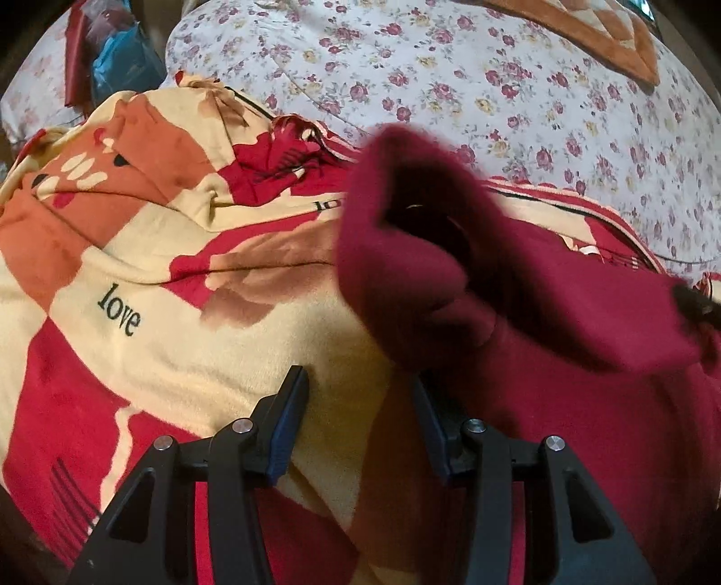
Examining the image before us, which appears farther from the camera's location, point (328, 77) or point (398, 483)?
point (328, 77)

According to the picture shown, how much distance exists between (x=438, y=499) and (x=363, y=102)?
1.317 feet

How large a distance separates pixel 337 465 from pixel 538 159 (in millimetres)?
390

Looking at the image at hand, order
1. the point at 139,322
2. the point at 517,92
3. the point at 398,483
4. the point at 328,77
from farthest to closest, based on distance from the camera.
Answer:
the point at 328,77, the point at 517,92, the point at 139,322, the point at 398,483

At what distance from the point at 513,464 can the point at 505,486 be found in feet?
0.048

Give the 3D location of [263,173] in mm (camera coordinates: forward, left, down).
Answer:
(271, 108, -143)

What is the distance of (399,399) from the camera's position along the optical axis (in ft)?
0.389

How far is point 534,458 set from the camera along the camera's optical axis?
6.2cm

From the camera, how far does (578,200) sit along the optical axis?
0.271m

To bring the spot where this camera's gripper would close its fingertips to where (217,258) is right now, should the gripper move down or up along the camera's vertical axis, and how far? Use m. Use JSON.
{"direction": "up", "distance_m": 0.065}

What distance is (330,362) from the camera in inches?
5.06

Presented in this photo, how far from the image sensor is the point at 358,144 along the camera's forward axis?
12.49 inches

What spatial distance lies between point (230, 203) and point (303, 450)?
0.244 m

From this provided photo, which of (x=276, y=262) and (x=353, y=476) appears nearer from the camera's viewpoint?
(x=353, y=476)

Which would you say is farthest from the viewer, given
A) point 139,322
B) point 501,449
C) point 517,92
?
point 517,92

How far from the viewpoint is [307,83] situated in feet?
0.963

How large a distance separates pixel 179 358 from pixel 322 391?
0.083 metres

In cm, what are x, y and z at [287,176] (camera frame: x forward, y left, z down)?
(28.0, 8.2, -14.1)

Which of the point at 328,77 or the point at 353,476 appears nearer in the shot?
the point at 353,476

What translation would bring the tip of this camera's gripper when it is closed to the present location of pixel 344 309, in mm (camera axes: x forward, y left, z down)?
(21, 9, -31)

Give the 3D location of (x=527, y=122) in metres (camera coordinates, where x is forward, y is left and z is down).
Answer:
(0.256, -0.217, -0.234)

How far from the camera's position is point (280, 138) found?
293 millimetres

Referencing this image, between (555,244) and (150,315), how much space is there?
34.7 centimetres

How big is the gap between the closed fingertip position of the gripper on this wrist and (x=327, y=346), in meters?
0.021

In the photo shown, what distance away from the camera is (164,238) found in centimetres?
18.9

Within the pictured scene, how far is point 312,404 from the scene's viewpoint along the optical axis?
113 millimetres

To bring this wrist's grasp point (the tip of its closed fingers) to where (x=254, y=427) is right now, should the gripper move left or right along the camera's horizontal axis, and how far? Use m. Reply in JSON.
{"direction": "left", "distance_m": 0.033}
